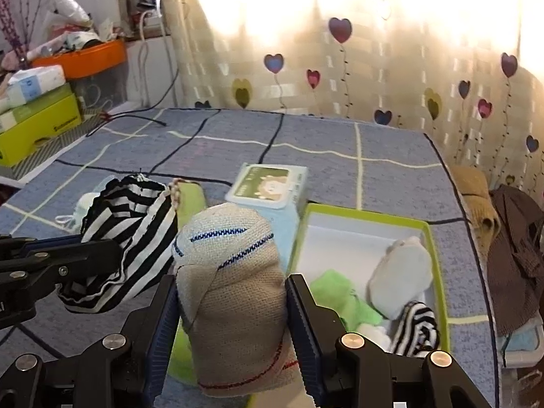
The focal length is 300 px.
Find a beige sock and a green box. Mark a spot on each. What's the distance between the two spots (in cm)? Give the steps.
Beige sock: pixel (226, 266), depth ≈ 10.7 cm
Green box: pixel (7, 148), depth ≈ 56.4 cm
Gap across the image ≈ 54.0 cm
Depth gap = 56.4 - 10.7 = 45.7 cm
Total distance = √(gap across the image² + depth gap²) = √(54.0² + 45.7²) = 70.7 cm
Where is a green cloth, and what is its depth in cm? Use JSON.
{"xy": [333, 291], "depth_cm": 27.3}
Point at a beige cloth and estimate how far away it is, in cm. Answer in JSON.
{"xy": [471, 182], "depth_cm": 50.3}
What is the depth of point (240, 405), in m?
0.206
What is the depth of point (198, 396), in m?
0.214
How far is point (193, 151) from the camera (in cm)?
55.4
